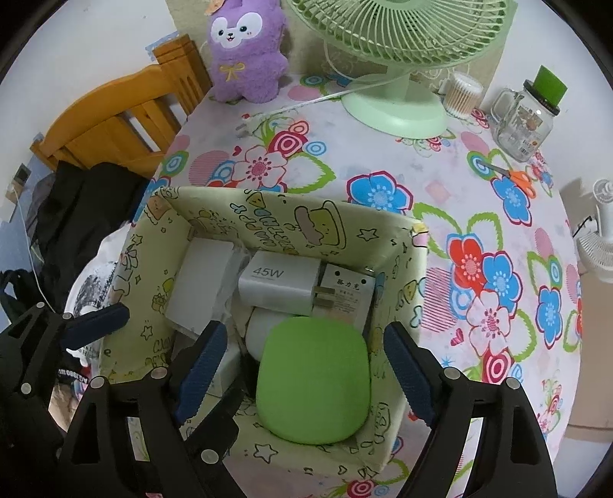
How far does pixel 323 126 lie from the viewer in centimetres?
28.6

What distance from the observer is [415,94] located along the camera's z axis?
10.81 inches

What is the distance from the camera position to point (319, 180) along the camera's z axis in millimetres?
254

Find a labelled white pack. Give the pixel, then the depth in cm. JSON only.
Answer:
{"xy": [349, 295], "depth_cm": 18.4}

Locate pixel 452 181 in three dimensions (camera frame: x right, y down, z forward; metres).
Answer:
(0.187, -0.102, 0.244)

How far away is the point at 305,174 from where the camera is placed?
259mm

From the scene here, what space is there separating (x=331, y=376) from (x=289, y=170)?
22.2 cm

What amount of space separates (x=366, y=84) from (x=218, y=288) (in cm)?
35.7

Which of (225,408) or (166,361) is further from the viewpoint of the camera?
(166,361)

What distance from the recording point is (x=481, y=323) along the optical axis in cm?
18.9

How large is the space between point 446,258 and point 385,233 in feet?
0.41

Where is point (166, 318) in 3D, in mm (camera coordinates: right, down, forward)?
(-122, 49, 179)

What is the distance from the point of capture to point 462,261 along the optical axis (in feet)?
0.69

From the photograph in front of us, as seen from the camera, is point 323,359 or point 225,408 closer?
point 225,408

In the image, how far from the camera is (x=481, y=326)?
0.19 metres

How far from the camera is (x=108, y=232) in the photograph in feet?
1.64

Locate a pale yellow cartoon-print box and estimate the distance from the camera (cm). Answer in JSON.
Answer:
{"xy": [330, 226], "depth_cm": 14.7}

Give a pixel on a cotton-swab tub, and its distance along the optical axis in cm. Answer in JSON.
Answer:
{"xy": [462, 94], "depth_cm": 24.3}

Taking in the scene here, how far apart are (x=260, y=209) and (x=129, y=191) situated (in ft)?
2.42

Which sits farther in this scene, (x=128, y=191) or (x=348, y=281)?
(x=128, y=191)
